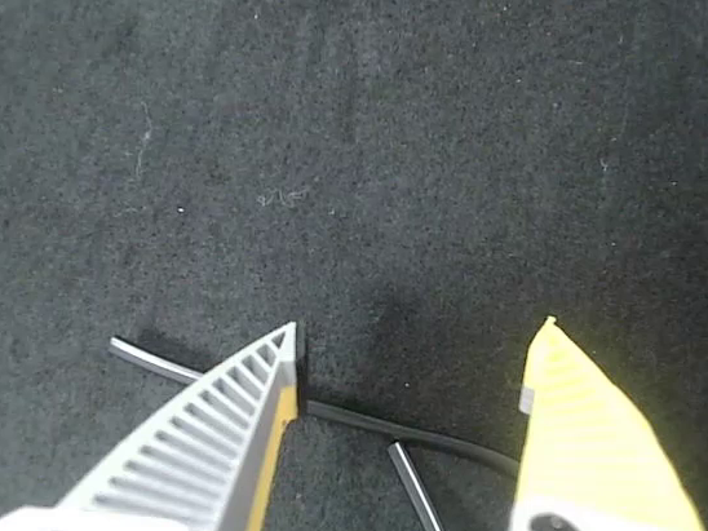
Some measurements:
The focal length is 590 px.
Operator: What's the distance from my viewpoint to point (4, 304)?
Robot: 15 cm.
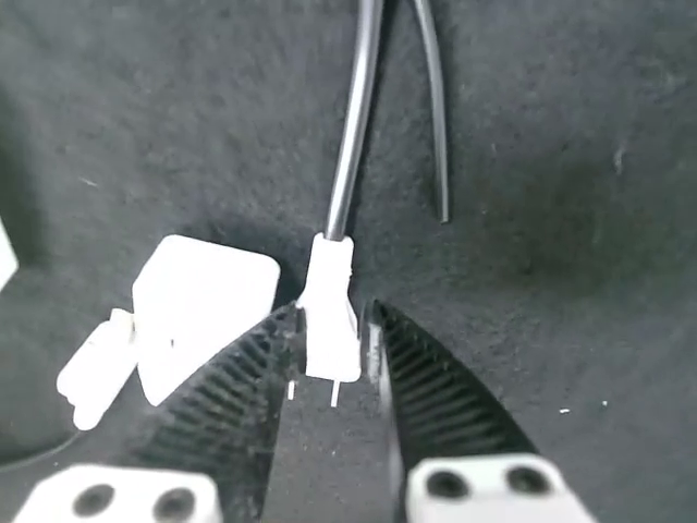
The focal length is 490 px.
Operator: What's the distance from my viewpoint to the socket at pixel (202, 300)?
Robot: 12 cm.
